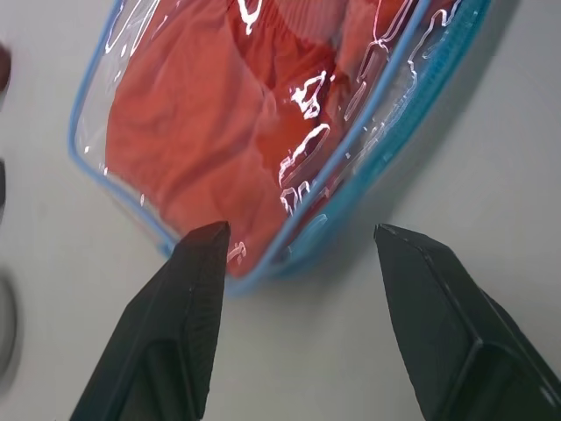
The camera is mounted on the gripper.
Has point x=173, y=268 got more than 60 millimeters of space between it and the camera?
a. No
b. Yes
b
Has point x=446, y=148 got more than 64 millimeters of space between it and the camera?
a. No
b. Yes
b
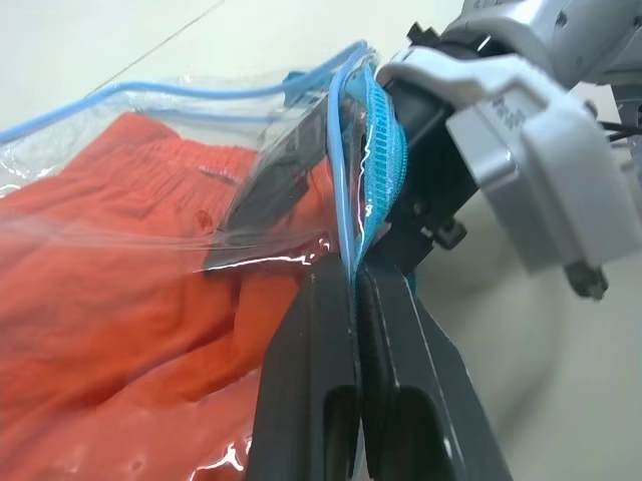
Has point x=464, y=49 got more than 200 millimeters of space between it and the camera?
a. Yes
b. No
b
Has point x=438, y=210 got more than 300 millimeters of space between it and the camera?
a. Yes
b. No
b
